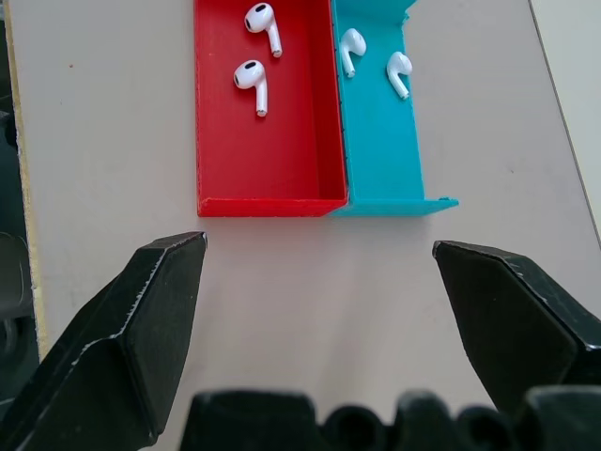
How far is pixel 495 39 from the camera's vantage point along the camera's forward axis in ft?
1.00

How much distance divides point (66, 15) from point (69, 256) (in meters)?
0.13

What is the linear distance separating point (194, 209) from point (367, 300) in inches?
4.41

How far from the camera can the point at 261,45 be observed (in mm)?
227

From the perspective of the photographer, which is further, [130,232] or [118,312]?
[130,232]

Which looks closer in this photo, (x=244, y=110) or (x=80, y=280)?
(x=80, y=280)

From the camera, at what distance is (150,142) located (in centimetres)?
19.5

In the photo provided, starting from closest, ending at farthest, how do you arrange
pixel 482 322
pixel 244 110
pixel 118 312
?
pixel 118 312
pixel 482 322
pixel 244 110

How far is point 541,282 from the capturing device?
6.8 centimetres

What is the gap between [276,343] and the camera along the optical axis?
0.20m

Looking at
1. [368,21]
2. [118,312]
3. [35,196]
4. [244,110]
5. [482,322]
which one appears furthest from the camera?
[368,21]

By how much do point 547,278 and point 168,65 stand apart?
20.7 cm

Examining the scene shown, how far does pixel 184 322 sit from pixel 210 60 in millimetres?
175

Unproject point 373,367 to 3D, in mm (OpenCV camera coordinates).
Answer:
(45, 82, 213)

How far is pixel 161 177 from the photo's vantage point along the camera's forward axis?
0.19 metres

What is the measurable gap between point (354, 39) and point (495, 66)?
13.9cm

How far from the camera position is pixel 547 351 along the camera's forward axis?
64 millimetres

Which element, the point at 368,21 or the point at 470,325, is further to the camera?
the point at 368,21

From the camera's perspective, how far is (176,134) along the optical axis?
200 millimetres

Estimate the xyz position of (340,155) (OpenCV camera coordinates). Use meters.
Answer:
(0.024, -0.038, 0.200)

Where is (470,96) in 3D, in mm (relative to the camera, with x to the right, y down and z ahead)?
(135, -99, 284)

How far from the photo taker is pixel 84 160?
0.18 m

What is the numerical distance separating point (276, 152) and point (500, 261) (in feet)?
0.52
